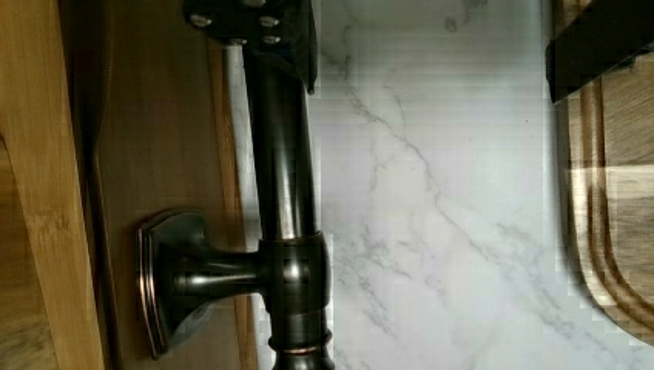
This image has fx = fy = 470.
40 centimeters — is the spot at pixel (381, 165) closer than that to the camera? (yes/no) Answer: Yes
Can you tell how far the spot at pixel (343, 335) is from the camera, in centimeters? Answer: It's about 25.7 centimeters away.
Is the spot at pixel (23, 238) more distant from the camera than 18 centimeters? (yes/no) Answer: No
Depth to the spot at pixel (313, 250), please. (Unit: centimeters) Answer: Approximately 17.4 centimeters.
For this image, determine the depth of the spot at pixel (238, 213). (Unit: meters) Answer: The camera is 0.253 meters from the spot at pixel (238, 213).
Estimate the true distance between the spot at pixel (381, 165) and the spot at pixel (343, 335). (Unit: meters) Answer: It's about 0.094 meters.
